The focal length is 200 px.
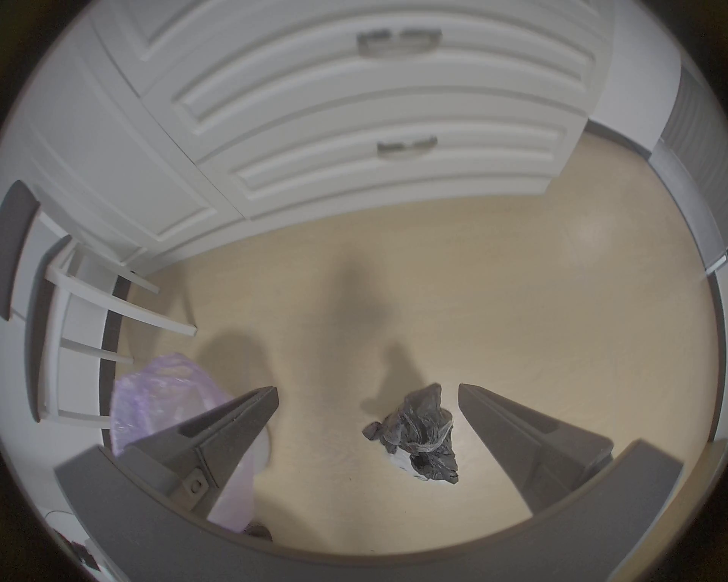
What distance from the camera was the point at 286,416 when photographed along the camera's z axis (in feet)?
1.081

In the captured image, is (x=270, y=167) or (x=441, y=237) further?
(x=441, y=237)

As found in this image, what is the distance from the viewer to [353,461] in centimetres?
27.8

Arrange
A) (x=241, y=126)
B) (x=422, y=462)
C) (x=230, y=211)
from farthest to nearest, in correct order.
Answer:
(x=230, y=211)
(x=241, y=126)
(x=422, y=462)

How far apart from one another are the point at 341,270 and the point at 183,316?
535 millimetres

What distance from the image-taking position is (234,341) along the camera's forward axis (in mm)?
410

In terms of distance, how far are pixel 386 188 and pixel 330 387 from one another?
42.6cm

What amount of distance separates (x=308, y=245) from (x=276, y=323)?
0.201m

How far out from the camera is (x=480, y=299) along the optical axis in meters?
0.341

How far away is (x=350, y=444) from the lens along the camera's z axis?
291 millimetres

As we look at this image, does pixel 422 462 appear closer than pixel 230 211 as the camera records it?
Yes

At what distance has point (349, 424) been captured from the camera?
306 millimetres

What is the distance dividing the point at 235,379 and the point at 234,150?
18.63 inches

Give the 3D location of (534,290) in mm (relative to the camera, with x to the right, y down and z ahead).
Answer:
(350, -3, 322)

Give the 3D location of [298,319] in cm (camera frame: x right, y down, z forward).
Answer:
(-13.7, 5.8, 39.9)

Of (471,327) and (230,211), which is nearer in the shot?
(471,327)

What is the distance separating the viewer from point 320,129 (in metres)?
0.266

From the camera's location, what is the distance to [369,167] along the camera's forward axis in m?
0.347

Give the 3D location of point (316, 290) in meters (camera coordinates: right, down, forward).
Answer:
(-0.101, -0.003, 0.416)

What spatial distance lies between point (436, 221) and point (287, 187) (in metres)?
0.339

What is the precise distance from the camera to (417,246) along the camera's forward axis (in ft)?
1.340

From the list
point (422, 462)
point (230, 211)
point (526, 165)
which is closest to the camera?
point (422, 462)

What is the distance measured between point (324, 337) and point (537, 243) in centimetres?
51.9
